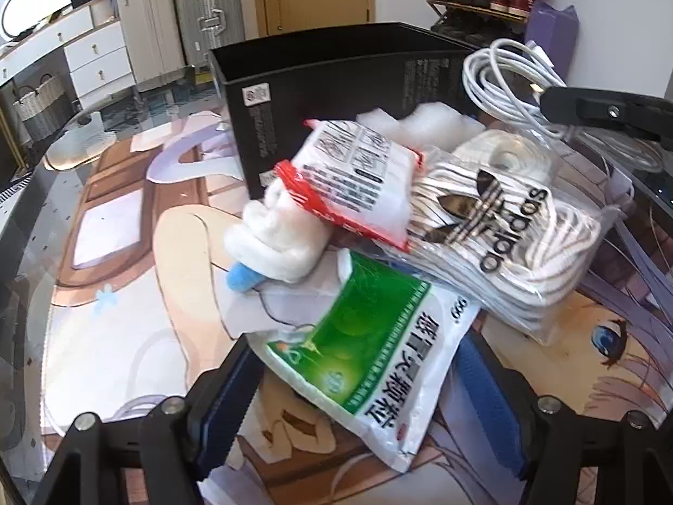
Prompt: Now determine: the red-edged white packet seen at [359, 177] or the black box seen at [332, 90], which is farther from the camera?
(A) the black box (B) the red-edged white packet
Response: A

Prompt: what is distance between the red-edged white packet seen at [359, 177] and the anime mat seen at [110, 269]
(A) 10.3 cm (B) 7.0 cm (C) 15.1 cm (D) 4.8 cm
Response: C

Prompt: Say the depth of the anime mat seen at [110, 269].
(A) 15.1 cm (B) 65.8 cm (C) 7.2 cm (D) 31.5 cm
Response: A

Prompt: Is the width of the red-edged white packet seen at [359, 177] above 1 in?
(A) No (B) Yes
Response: B

